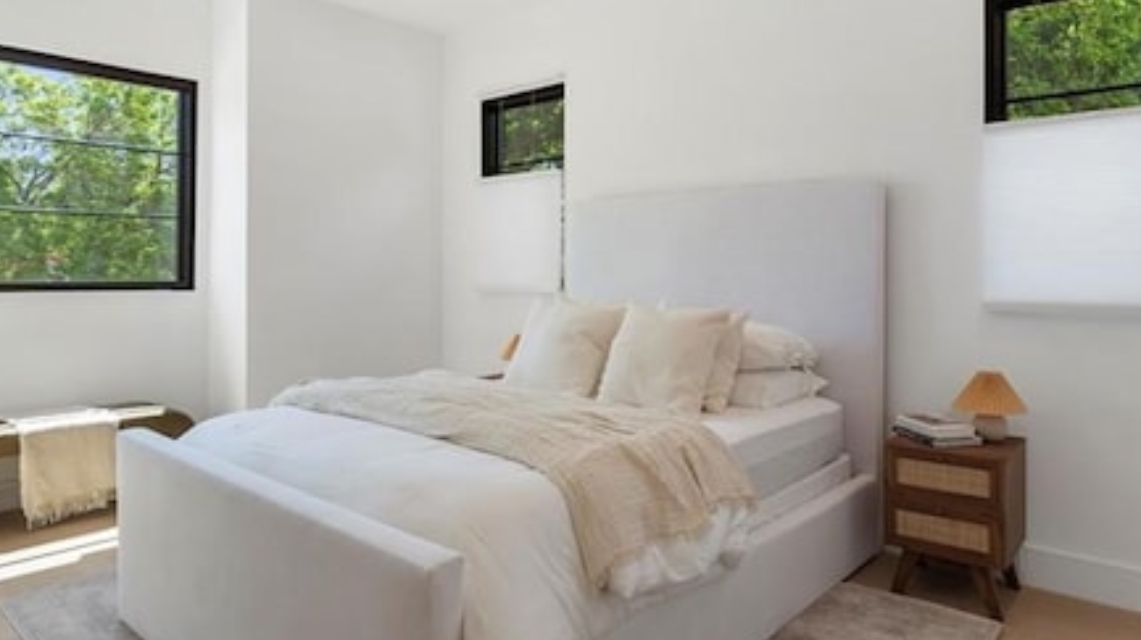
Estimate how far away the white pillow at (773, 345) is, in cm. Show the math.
Opposite edges: (740, 355), (818, 355)
Real size ≈ 31.0 cm
Size in pixels = 818 - 740 = 78 px
Focal length ≈ 830 px
Depth = focal length * real size / size in pixels = 830 * 31.0 / 78 = 329.9 cm
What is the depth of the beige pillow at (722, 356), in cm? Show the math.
Opposite edges: (739, 312), (713, 413)
Real size ≈ 39.4 cm
Size in pixels = sqrt((739 - 713)^2 + (413 - 312)^2) = 104 px
Depth = focal length * real size / size in pixels = 830 * 39.4 / 104 = 314.4 cm
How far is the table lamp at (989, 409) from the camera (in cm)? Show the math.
Opposite edges: (963, 386), (1010, 431)
Real size ≈ 22.6 cm
Size in pixels = sqrt((1010 - 963)^2 + (431 - 386)^2) = 65 px
Depth = focal length * real size / size in pixels = 830 * 22.6 / 65 = 288.6 cm
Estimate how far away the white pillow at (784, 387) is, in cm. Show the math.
Opposite edges: (732, 390), (827, 385)
Real size ≈ 37.0 cm
Size in pixels = sqrt((827 - 732)^2 + (390 - 385)^2) = 95 px
Depth = focal length * real size / size in pixels = 830 * 37.0 / 95 = 323.3 cm
